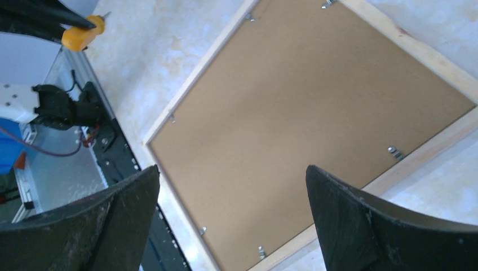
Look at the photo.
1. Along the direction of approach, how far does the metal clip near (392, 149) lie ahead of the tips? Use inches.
3.6
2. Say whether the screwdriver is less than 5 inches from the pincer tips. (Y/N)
N
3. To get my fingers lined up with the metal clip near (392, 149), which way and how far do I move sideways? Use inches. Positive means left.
-7.3
